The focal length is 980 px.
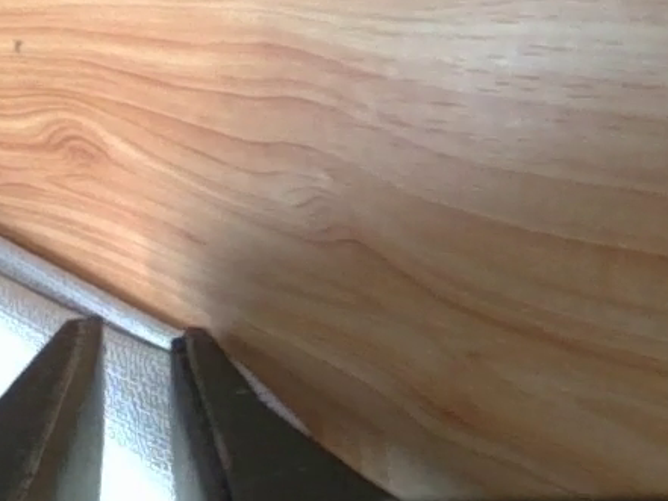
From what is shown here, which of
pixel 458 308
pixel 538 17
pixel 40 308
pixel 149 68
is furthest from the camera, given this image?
pixel 40 308

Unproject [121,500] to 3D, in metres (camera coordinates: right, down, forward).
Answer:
(-0.042, 0.049, 0.189)

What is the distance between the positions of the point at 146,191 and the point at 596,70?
3.14 inches

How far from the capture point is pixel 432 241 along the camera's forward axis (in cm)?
10.9

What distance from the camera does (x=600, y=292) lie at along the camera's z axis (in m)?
0.096

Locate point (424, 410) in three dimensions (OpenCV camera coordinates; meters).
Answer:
(0.010, 0.019, 0.120)

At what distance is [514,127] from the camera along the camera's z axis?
95mm

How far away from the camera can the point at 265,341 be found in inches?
5.50

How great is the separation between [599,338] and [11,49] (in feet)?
0.372

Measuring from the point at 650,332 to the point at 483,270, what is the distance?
0.059 ft

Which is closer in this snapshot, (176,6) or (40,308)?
(176,6)

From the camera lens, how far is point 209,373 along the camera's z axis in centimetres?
11.5

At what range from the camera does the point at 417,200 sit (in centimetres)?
10.8

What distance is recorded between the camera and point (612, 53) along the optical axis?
0.086 m

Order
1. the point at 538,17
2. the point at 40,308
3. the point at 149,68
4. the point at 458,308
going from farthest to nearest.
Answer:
the point at 40,308
the point at 149,68
the point at 458,308
the point at 538,17

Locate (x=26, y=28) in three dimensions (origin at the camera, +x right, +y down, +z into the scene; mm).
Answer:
(-52, -38, 158)

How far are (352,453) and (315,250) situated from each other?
0.030 meters

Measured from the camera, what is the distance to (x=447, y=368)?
0.376 ft

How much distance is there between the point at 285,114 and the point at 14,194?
8.9 centimetres

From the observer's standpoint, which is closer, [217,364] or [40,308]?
[217,364]

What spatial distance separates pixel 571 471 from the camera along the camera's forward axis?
0.351 feet

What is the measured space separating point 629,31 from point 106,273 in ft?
0.355
